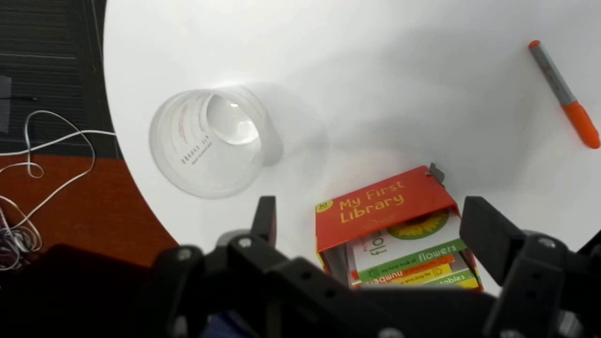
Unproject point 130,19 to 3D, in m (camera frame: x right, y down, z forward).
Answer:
(-0.176, -0.153, 0.351)

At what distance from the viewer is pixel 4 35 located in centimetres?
102.1

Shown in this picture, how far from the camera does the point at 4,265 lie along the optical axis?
1.301 m

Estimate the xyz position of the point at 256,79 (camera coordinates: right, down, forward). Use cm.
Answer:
(-5.0, -9.7, 36.9)

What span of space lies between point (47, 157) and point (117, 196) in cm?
25.5

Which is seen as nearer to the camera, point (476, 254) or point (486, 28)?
point (476, 254)

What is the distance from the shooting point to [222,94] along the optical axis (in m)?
0.315

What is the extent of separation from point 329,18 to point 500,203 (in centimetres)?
29.0

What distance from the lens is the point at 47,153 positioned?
45.18 inches

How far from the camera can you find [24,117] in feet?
3.638

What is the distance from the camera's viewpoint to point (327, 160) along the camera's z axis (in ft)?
1.314

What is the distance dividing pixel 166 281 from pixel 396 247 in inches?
9.81

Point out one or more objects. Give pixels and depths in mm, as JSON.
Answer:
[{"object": "cup", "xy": [207, 154], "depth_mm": 359}, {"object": "marker", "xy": [549, 71], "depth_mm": 347}]

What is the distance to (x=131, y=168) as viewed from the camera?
0.407 metres

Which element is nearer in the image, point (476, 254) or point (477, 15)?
point (476, 254)

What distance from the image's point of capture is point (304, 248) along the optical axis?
446 millimetres

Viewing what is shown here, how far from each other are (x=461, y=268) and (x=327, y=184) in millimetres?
166

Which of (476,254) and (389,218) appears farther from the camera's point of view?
(389,218)
